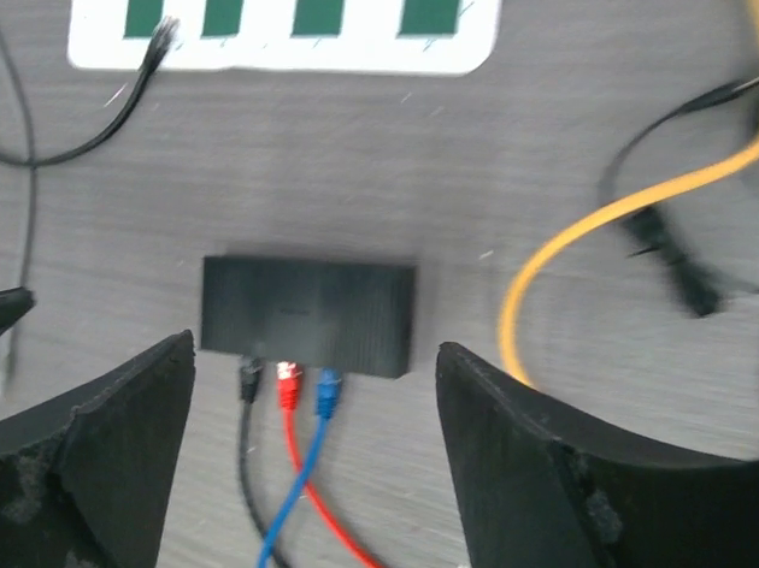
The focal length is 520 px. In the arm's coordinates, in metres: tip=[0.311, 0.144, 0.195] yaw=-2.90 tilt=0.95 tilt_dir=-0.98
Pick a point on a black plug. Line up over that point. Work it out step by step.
Black plug: at (694, 285)
Where the gripper would land: (442, 315)
Error right in the picture ≈ 0.125 m
Error up in the picture ≈ 0.019 m
Picture right, in the arm's axes = (cos(yaw), sin(yaw)) = (cos(-2.90), sin(-2.90)) = (-0.971, -0.239)
Picture up, in the arm's axes = (-sin(yaw), cos(yaw)) = (0.239, -0.971)
Move = error right × picture right + error up × picture up = 0.125 × (-0.971, -0.239) + 0.019 × (0.239, -0.971) = (-0.117, -0.048) m
Target = tip + move = (0.311, 0.144) + (-0.117, -0.048) = (0.194, 0.096) m
Length of the move = √((-0.117)² + (-0.048)²) = 0.126 m
Lined up before moving (within 0.02 m)? 0.126 ≥ 0.02, so no
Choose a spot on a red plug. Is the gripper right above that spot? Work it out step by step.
Red plug: at (289, 372)
Where the gripper would land: (442, 315)
Error right in the picture ≈ -0.094 m
Error up in the picture ≈ -0.040 m
Picture right, in the arm's axes = (cos(yaw), sin(yaw)) = (cos(-2.90), sin(-2.90)) = (-0.971, -0.239)
Picture up, in the arm's axes = (-sin(yaw), cos(yaw)) = (0.239, -0.971)
Move = error right × picture right + error up × picture up = -0.094 × (-0.971, -0.239) + (-0.040) × (0.239, -0.971) = (0.082, 0.061) m
Target = tip + move = (0.311, 0.144) + (0.082, 0.061) = (0.393, 0.205) m
Length of the move = √(0.082² + 0.061²) = 0.102 m
Lined up (within 0.02 m)? 0.102 ≥ 0.02, so no
